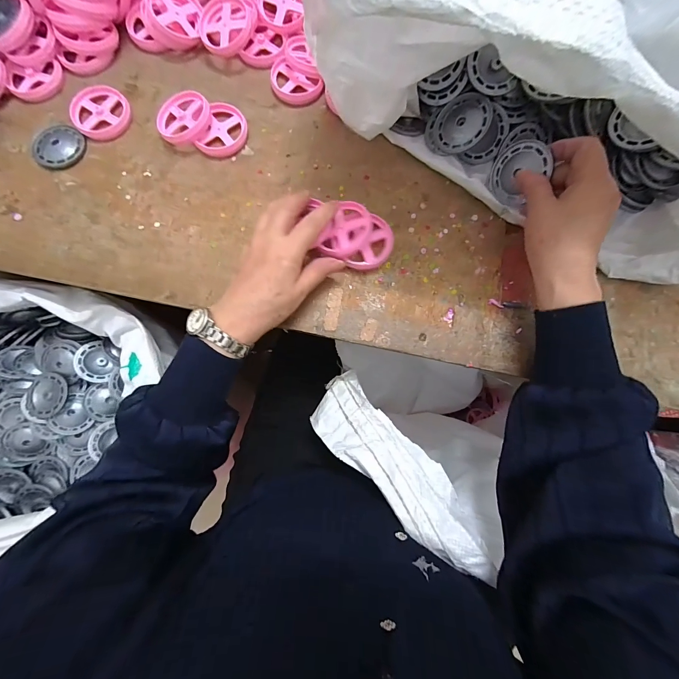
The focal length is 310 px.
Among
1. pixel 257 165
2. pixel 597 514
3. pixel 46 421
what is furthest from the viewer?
pixel 46 421

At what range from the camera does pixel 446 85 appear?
1.075 ft

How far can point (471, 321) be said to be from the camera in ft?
1.098

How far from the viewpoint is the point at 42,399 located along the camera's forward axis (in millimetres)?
412

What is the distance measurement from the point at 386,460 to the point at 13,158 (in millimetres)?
554

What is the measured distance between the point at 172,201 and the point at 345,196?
0.200m

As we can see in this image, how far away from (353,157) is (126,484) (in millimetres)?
405

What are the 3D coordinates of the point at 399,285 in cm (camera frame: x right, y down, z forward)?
(6.6, -6.0, 34.1)

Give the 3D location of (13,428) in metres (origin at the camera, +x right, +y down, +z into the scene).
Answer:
(-0.450, 0.123, 0.428)

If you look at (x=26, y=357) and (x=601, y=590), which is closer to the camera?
(x=601, y=590)

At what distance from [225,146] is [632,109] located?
37.0 centimetres

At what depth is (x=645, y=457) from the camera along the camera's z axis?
0.235m

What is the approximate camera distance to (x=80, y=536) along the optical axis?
0.227m

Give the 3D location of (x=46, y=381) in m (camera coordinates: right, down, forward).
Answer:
(-0.395, 0.057, 0.417)

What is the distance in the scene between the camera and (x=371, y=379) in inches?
25.21

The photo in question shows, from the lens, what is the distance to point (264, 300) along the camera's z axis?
0.279 m

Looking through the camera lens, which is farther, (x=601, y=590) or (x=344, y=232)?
(x=344, y=232)

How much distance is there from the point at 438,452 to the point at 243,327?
0.378 meters

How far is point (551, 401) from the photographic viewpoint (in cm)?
26.7

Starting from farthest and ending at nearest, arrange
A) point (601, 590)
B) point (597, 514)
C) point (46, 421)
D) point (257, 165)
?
point (46, 421)
point (257, 165)
point (597, 514)
point (601, 590)

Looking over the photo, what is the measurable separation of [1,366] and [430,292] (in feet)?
1.898

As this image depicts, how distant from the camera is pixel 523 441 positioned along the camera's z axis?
0.288 meters

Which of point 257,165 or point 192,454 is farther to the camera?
point 257,165
